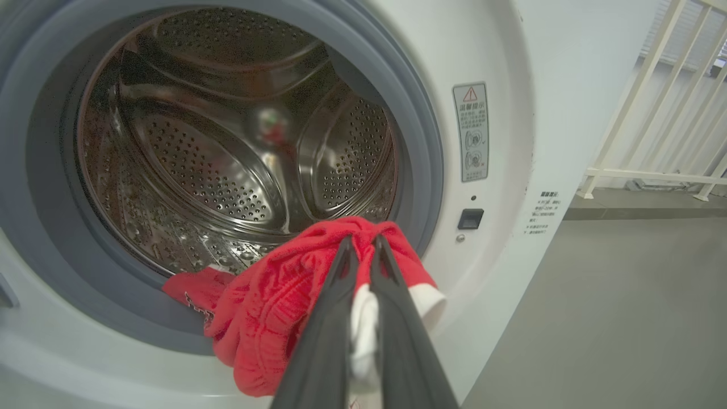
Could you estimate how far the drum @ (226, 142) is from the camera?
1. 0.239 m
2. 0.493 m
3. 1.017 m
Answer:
2. 0.493 m
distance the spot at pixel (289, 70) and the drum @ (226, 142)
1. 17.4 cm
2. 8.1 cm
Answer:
1. 17.4 cm
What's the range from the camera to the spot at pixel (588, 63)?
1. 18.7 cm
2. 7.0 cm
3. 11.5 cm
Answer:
1. 18.7 cm
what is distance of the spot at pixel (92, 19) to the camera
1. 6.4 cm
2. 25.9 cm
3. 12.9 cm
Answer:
3. 12.9 cm
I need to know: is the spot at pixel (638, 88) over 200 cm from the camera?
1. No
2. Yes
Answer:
1. No
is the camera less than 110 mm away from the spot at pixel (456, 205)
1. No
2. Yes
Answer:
1. No
